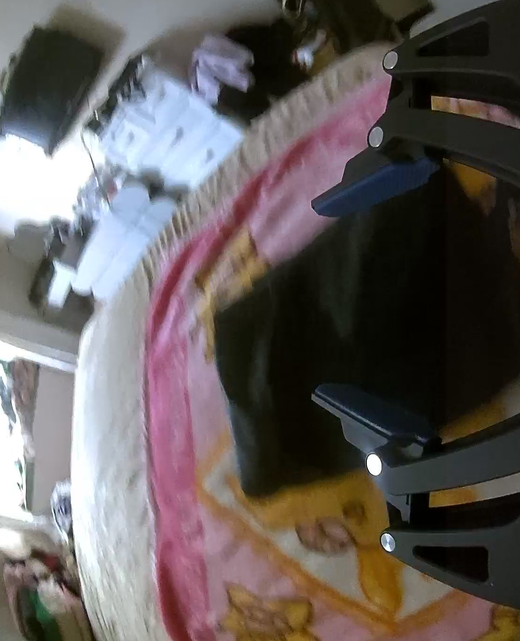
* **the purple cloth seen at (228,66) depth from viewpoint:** 32.7 inches.
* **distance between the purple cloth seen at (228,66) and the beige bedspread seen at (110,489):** 62.8 inches.
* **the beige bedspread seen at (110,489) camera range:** 27.3 inches.
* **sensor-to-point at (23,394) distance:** 72.5 inches.
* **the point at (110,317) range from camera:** 41.9 inches.
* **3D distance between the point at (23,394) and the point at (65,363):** 20.5 inches.
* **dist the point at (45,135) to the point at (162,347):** 65.2 inches.
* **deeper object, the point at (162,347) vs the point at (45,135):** The point at (45,135).
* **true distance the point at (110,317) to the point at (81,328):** 68.0 inches.
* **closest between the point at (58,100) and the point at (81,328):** The point at (58,100).
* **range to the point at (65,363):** 83.7 inches.
